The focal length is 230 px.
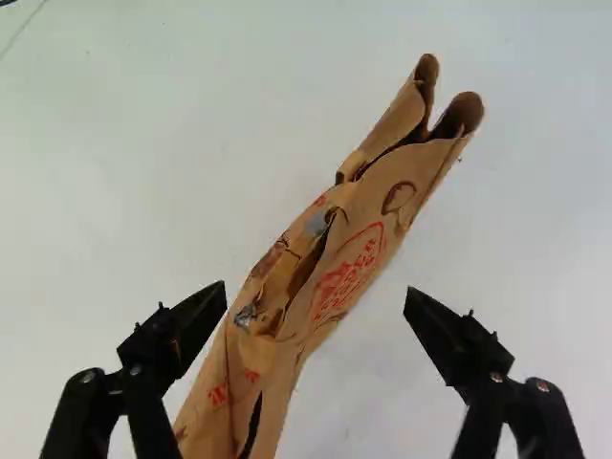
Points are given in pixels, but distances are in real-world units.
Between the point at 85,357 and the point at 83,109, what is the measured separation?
510mm

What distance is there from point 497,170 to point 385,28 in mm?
402

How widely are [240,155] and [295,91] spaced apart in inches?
7.16

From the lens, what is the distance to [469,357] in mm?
112

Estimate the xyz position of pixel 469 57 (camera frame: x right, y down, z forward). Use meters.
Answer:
(0.349, -0.409, 0.502)

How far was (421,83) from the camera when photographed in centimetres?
15.0

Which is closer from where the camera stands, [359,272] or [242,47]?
[359,272]

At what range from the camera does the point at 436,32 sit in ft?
1.661

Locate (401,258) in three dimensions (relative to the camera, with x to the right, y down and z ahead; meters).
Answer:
(0.173, 0.039, 0.457)

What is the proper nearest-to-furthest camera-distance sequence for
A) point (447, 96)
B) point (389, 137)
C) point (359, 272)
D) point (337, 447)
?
point (389, 137) < point (359, 272) < point (337, 447) < point (447, 96)

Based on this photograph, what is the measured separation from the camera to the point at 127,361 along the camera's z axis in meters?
0.100

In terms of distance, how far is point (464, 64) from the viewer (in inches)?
19.68

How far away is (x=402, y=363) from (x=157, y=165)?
627 millimetres

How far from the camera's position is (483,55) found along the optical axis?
503 mm

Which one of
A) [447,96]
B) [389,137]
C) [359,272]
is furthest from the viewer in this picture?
[447,96]

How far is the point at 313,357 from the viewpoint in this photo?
436 millimetres

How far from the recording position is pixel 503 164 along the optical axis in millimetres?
480

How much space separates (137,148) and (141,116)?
0.236 ft

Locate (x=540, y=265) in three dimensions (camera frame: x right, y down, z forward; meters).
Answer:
(0.466, 0.054, 0.461)

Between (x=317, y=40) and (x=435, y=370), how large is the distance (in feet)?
2.400

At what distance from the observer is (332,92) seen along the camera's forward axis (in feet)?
1.599

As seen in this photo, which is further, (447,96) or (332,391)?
(447,96)

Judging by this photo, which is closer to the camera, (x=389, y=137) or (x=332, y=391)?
(x=389, y=137)
